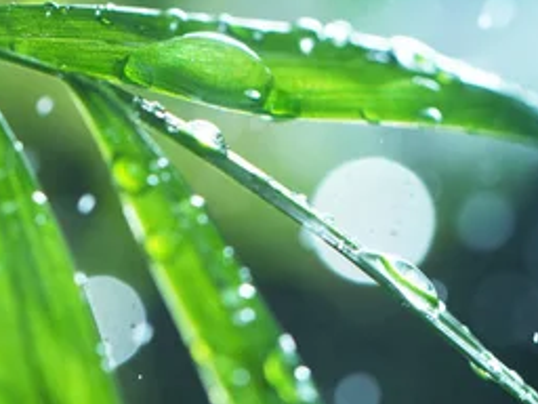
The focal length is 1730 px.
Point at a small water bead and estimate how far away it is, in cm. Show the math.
Location: (202, 70)
Endpoints: (129, 59), (272, 78)
Size in pixels = √((272 − 129)² + (78 − 59)²) = 144 px
Real size ≈ 1.5 cm
Depth = focal length × real size ÷ size in pixels = 1730 × 1.5 ÷ 144 = 18.0 cm
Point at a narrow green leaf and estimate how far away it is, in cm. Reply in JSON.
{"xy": [318, 87], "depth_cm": 18.4}
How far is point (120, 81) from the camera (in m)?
0.178
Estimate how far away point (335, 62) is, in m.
0.185
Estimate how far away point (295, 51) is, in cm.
18.6
